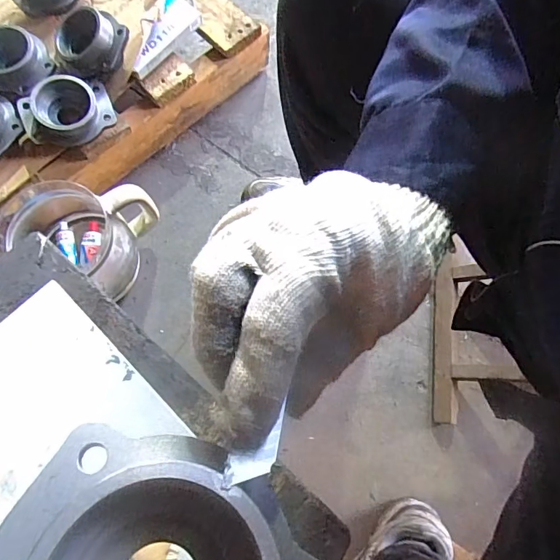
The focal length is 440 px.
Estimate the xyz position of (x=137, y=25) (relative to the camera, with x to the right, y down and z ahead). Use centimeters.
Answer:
(-22.0, -39.1, 66.2)

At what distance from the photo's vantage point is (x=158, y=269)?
0.73 metres

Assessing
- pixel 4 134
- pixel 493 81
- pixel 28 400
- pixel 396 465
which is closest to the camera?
pixel 493 81

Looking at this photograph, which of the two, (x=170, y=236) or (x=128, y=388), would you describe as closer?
(x=128, y=388)

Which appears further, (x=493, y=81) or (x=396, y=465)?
(x=396, y=465)

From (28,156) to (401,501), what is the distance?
74.5cm

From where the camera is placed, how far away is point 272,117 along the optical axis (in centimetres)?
82.6

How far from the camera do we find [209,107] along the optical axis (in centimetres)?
81.3

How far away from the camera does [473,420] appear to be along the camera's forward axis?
2.299 feet

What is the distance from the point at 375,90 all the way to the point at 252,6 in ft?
2.66

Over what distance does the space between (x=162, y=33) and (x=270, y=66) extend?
0.766 feet

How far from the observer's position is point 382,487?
67.3 cm

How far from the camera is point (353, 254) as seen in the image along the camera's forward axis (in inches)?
6.76

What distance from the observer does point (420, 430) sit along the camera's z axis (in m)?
0.69

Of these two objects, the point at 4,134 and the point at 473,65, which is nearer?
the point at 473,65

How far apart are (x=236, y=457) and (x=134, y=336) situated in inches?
11.52

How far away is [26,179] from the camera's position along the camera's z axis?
0.63 m

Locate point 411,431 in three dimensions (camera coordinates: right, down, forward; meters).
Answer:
(0.199, 0.230, 0.692)

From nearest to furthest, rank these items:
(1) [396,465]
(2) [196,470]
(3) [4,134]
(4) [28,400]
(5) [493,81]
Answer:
(2) [196,470] < (5) [493,81] < (4) [28,400] < (3) [4,134] < (1) [396,465]

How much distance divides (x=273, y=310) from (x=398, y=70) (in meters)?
0.17

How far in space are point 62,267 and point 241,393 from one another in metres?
0.35

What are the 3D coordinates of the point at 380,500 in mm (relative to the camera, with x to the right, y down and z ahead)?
(145, 320, 665)

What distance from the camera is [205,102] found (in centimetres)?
78.9
